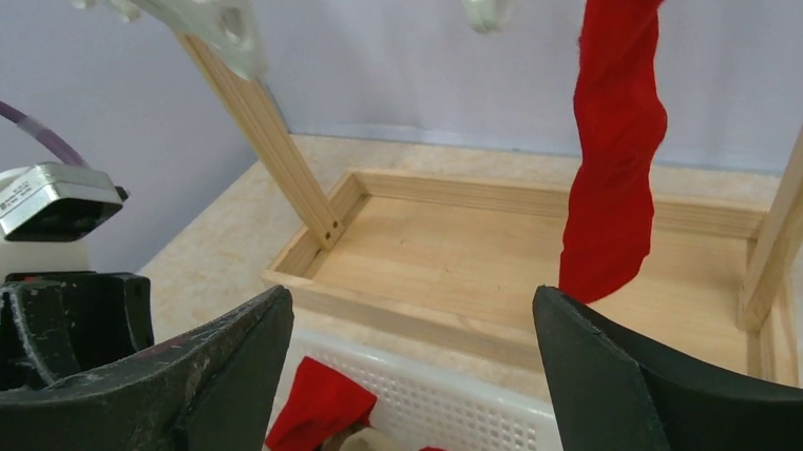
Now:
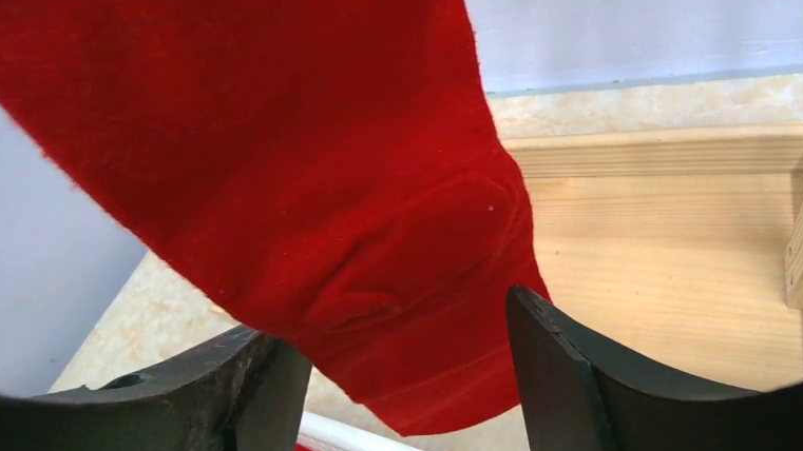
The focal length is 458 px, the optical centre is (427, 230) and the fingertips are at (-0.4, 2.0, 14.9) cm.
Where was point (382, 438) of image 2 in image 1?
[440, 370]
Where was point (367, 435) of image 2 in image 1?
[426, 367]
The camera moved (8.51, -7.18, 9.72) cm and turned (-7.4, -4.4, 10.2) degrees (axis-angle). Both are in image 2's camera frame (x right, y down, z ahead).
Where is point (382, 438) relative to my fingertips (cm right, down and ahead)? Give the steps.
Same point in image 1: (440, 370)
Lens distortion: small
Corrected for the turn = (440, 370) rotated by (7.4, 4.4, -10.2) degrees = (493, 301)
Shift in y = 301 - 438 = -137 px
Pixels from centre = 301 - 230 = 71 px
Depth = (focal length * move down - pixels from centre * move ahead) / shift = (458 * (-7.18) - 71 * 9.72) / (-137) = (-3288.44 - 690.12) / (-137) = -3978.56 / (-137) = 29.0 cm
Right of the camera = (x - centre x) * depth / focal length = (382 - 427) * 29.0 / 458 = -2.8 cm
Down from the camera = (y - centre y) * depth / focal length = (438 - 230) * 29.0 / 458 = 13.2 cm
Offset = (right, down, depth) - fingertips = (-2.8, 13.2, 29.0) - (-0.4, 2.0, 14.9) = (-2.4, 11.2, 14.1) cm
Between the fingers? no
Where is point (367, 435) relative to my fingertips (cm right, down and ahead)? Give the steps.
Same point in image 1: (426, 367)
Lens distortion: small
Corrected for the turn = (426, 367) rotated by (7.4, 4.4, -10.2) degrees = (479, 300)
Shift in y = 300 - 435 = -135 px
Pixels from centre = 300 - 230 = 70 px
Depth = (focal length * move down - pixels from centre * move ahead) / shift = (458 * (-7.18) - 70 * 9.72) / (-135) = (-3288.44 - 680.4) / (-135) = -3968.84 / (-135) = 29.4 cm
Right of the camera = (x - centre x) * depth / focal length = (367 - 427) * 29.4 / 458 = -3.9 cm
Down from the camera = (y - centre y) * depth / focal length = (435 - 230) * 29.4 / 458 = 13.2 cm
Offset = (right, down, depth) - fingertips = (-3.9, 13.2, 29.4) - (-0.4, 2.0, 14.9) = (-3.5, 11.2, 14.5) cm
Between the fingers? no
